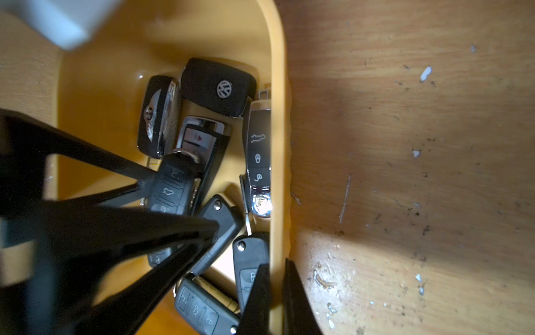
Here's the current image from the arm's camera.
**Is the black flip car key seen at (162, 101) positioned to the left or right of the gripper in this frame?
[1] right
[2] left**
[2] left

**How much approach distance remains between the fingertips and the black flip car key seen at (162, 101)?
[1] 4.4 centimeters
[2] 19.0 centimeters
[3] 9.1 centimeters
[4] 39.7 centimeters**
[3] 9.1 centimeters

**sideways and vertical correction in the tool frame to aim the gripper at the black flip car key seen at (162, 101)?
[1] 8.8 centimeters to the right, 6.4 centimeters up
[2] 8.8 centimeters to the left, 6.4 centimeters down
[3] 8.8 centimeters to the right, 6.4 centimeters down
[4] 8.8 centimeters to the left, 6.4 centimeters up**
[4] 8.8 centimeters to the left, 6.4 centimeters up

